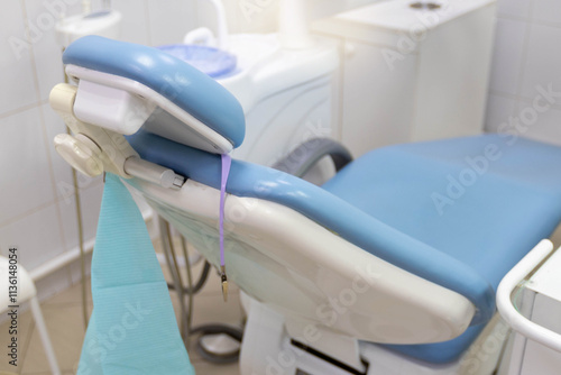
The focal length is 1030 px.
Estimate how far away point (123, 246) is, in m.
1.585
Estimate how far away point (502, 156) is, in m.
2.064
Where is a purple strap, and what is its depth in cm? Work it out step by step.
Position in the image: (222, 199)
Opposite edges: (221, 265), (226, 154)
Span in the image = √((226 − 221)² + (265 − 154)²) = 111 px
Actual span ≈ 15.3 cm
Depth = focal length × actual span ÷ span in the image = 1030 × 15.3 ÷ 111 = 142.0 cm
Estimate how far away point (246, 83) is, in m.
1.919
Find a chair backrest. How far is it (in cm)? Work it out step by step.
Position in the image: (313, 246)
Opposite edges: (128, 138), (485, 320)
Span in the image = √((485 − 128)² + (320 − 138)²) = 401 px
Actual span ≈ 56.3 cm
Depth = focal length × actual span ÷ span in the image = 1030 × 56.3 ÷ 401 = 144.6 cm
